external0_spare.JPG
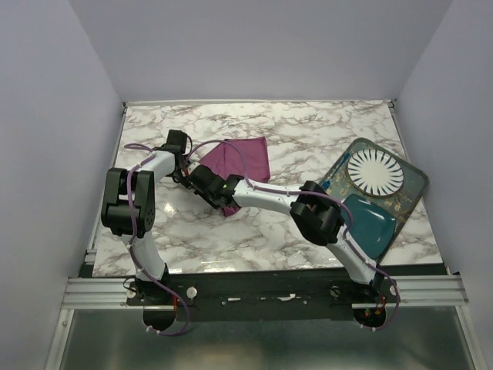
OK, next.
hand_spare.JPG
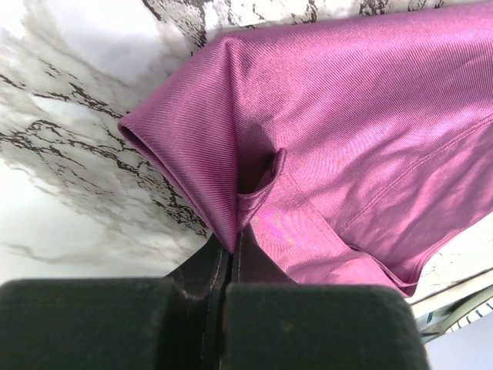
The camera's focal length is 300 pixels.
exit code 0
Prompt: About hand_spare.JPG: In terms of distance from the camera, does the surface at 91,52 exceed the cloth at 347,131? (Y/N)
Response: N.

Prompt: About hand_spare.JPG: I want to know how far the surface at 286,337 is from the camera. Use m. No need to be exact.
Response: 0.03 m.

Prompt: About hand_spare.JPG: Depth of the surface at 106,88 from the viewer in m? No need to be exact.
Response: 0.09 m.

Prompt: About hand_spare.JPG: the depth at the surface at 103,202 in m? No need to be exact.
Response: 0.12 m.

